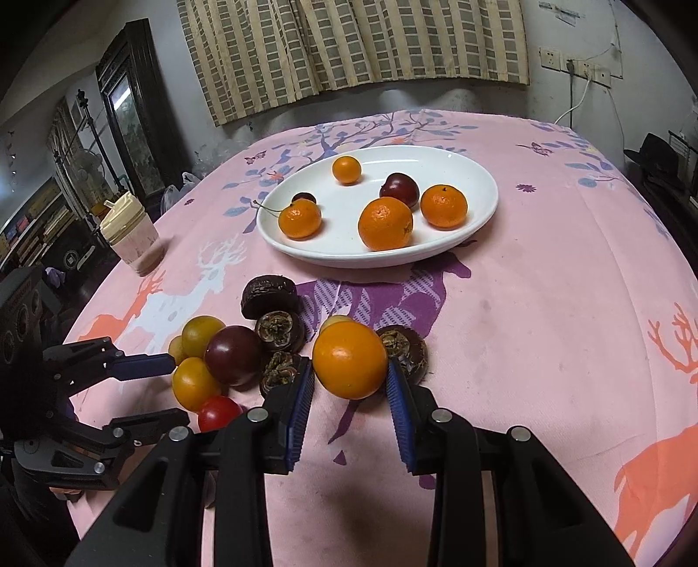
(1) If the robot visits the dark brown round fruit located at (x=234, y=355) first and then the orange located at (x=350, y=357), which way does it travel between them, right or left?
Solution: right
(2) Should a rope on the dark brown round fruit located at (x=234, y=355) be pulled rightwards to centre it in the frame?
Solution: yes
